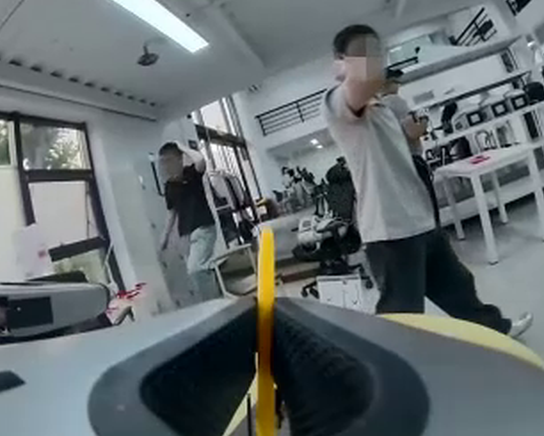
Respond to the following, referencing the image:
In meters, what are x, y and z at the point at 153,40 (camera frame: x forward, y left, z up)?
(2.244, 1.250, 1.826)

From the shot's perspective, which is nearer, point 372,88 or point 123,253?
point 372,88

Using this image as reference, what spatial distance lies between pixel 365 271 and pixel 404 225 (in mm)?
2016

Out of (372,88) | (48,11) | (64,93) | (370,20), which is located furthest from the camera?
(370,20)

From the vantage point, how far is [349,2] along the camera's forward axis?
2493 millimetres

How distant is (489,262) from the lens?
70.81 inches

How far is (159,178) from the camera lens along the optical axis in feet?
10.26

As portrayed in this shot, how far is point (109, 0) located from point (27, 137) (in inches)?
70.36

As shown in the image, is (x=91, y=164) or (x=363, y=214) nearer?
(x=363, y=214)

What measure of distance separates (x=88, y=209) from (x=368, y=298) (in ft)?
10.79

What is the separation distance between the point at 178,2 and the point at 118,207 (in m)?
2.37

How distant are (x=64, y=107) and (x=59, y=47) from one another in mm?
792

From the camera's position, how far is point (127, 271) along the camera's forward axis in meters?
3.06

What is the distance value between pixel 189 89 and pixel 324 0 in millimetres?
2373

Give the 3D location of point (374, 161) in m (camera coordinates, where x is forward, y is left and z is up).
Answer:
(0.844, -0.342, 0.182)

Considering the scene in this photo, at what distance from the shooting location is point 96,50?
2.05 m

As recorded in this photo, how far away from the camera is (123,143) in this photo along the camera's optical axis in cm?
323.1

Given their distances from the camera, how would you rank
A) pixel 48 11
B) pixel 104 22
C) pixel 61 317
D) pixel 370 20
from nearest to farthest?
pixel 61 317 → pixel 48 11 → pixel 104 22 → pixel 370 20

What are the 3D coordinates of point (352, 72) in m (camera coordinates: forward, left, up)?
(0.685, -0.242, 0.416)

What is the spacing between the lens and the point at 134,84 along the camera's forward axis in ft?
9.80

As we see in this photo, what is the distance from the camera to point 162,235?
3007 millimetres

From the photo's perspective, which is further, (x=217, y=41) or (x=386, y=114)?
(x=217, y=41)

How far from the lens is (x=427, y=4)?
8.439 ft
